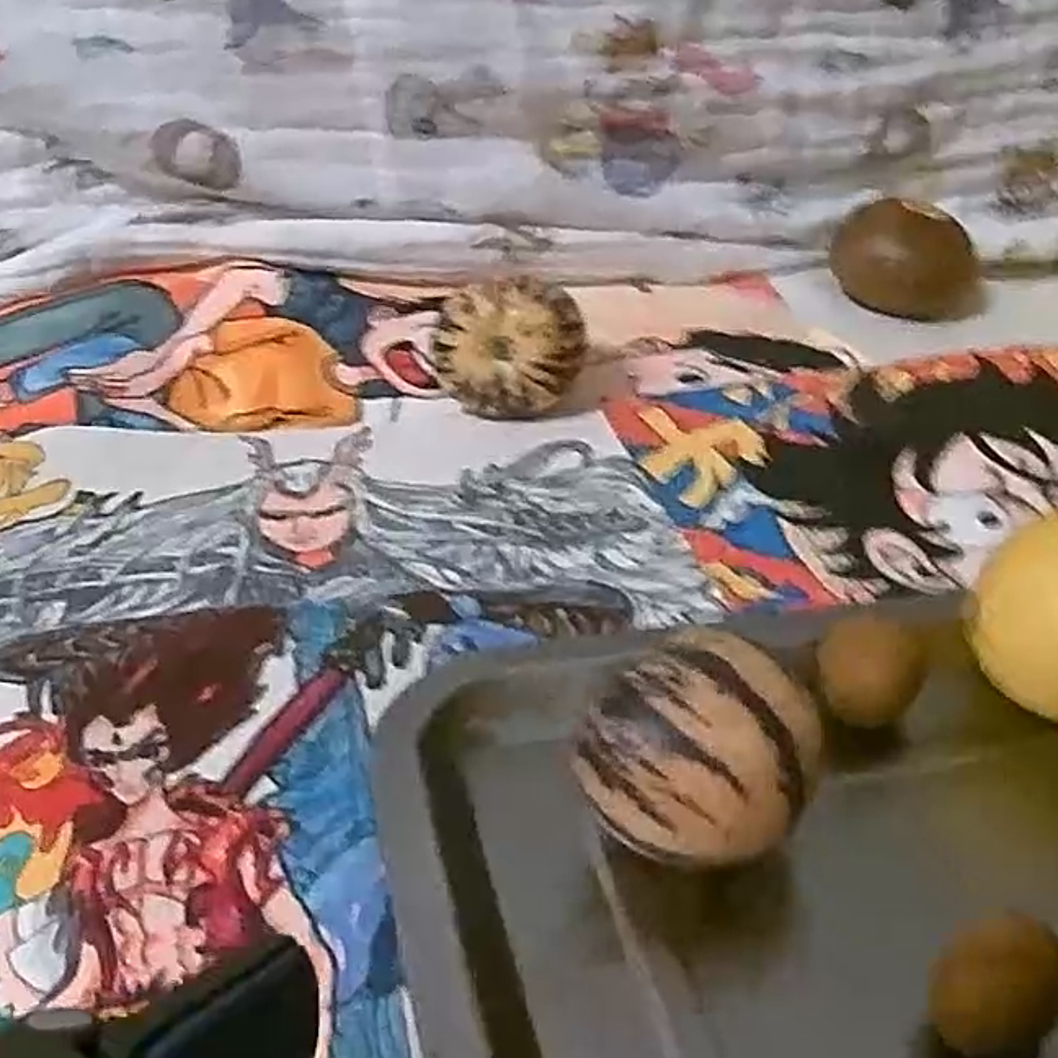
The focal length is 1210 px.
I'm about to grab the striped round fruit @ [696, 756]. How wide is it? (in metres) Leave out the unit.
0.047

